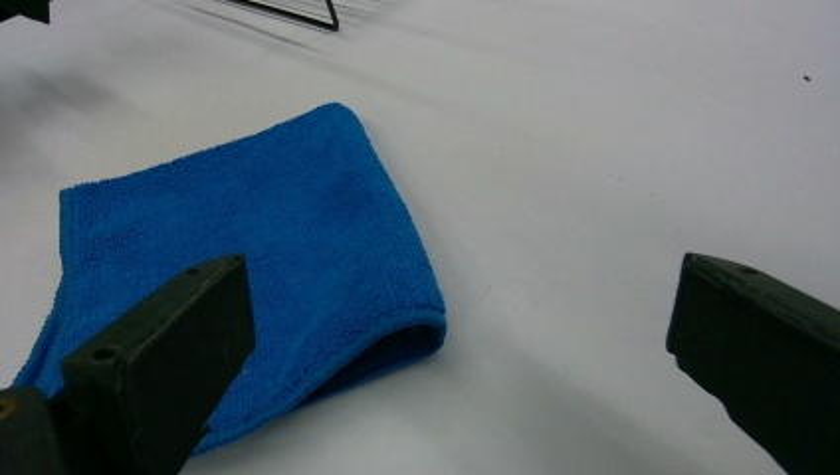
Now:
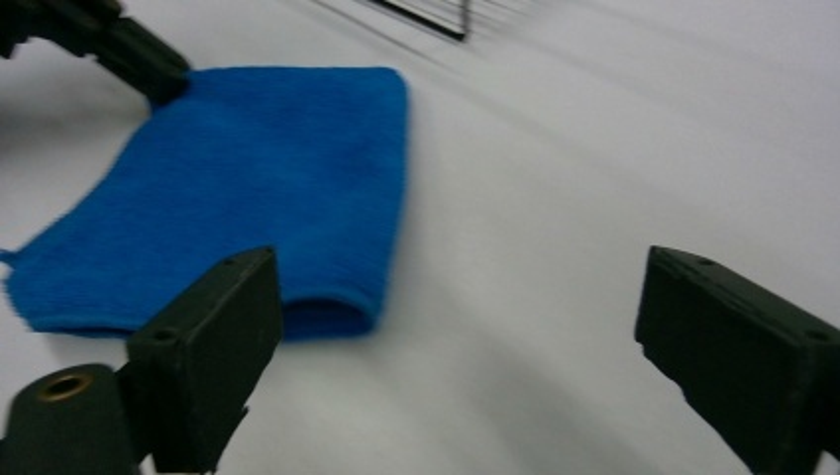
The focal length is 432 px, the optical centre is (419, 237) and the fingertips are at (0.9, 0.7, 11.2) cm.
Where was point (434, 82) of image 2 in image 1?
[329, 70]
